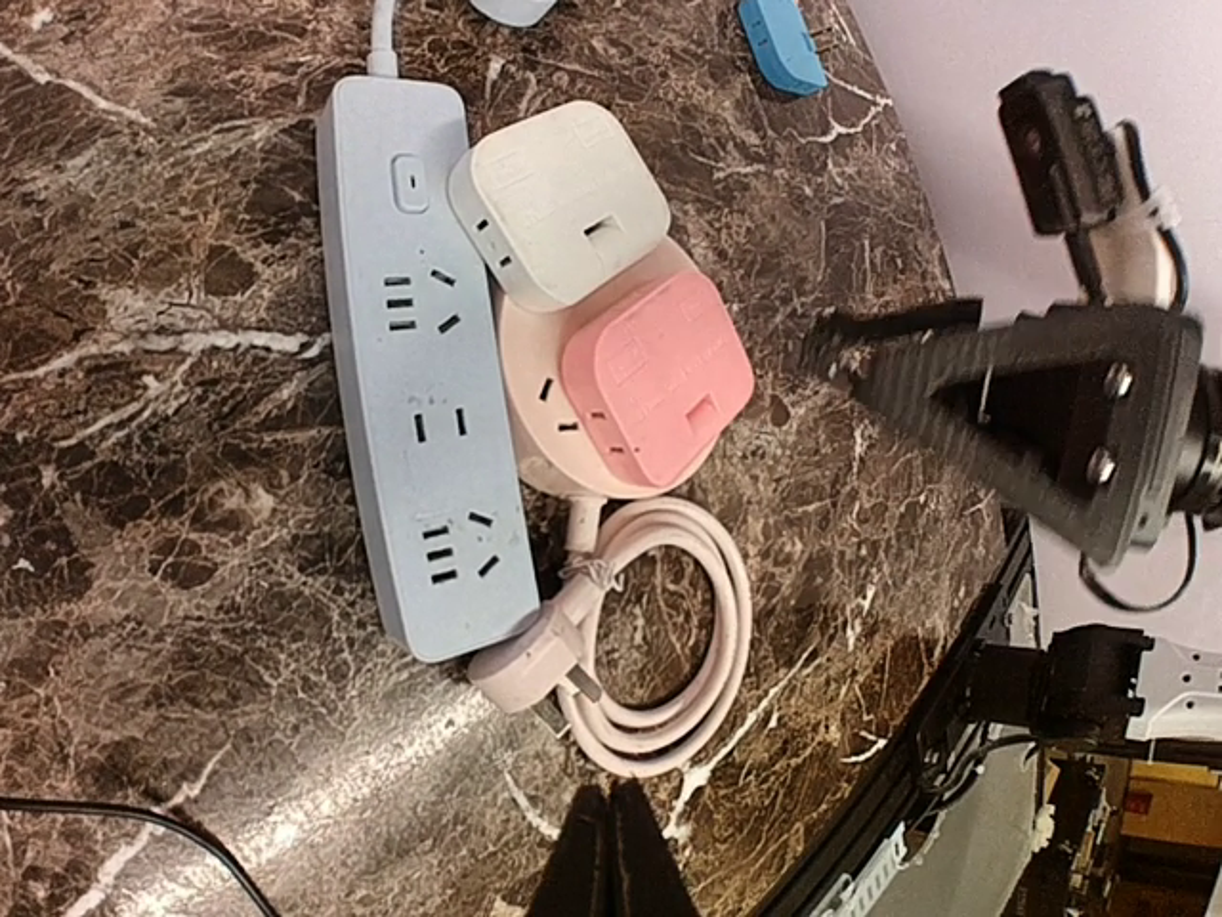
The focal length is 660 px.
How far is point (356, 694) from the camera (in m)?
0.185
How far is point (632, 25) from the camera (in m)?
0.271
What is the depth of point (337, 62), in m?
0.185
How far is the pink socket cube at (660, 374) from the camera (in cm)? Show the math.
Physical size ≈ 5.5 cm
Edge pixels: (621, 303), (702, 450)
Apparent size = √((702 - 621)² + (450 - 303)²) = 168 px
Distance from the camera = focal length · physical size / apparent size = 660 · 5.5 / 168 = 21.6 cm
